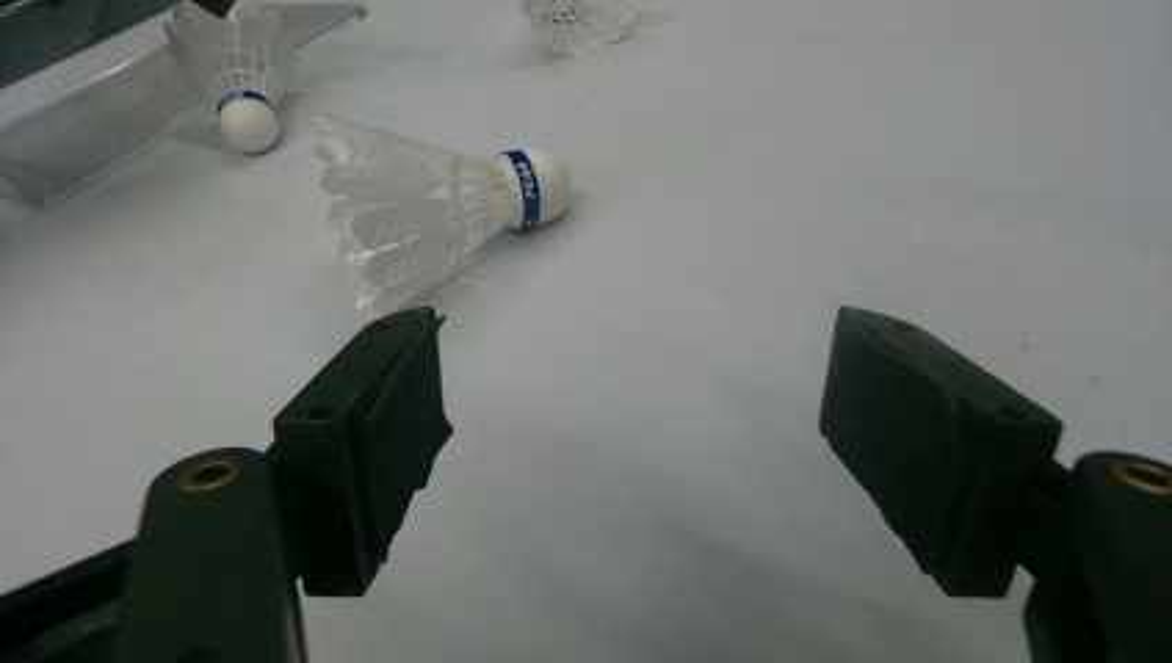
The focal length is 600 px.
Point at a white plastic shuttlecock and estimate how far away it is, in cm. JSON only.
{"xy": [233, 53], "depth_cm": 29.3}
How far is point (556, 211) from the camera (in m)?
0.206
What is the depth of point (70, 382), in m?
0.199
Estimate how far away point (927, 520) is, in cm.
7.6
